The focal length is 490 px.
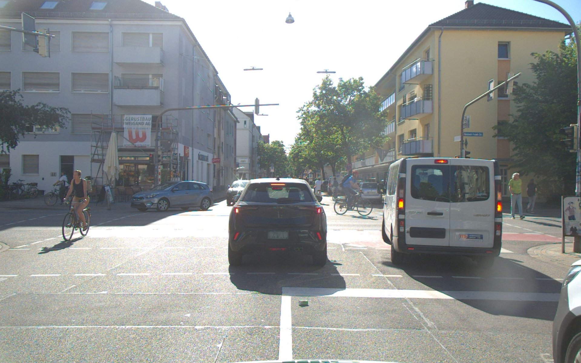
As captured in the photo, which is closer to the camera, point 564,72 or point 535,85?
point 564,72

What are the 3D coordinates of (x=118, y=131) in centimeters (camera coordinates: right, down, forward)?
(-1203, -303, 3318)

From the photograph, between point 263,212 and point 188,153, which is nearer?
point 263,212

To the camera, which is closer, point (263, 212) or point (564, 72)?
point (263, 212)

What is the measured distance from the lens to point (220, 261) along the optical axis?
920cm

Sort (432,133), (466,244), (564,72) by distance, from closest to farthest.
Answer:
(466,244), (564,72), (432,133)

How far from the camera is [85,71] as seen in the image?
115ft

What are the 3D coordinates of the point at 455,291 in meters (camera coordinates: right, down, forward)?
(2.33, 1.56, 7.10)

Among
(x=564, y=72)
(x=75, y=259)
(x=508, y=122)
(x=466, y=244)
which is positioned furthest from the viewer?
(x=508, y=122)

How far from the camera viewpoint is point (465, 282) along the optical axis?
7.61 m

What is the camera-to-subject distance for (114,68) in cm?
3503

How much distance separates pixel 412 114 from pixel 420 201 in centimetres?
3003

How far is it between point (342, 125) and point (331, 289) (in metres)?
35.3

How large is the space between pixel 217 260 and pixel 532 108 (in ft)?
88.4

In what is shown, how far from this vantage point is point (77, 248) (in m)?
11.1

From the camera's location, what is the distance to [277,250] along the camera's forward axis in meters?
8.22

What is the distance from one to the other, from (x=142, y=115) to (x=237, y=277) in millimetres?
29636

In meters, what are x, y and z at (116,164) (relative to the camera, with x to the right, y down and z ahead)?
(-11.17, -0.86, 30.57)

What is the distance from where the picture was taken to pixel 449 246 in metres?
8.38

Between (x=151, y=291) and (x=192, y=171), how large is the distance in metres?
33.9

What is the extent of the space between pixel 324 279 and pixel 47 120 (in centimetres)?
2728

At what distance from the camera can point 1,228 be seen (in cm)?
1556

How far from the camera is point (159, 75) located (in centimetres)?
3530
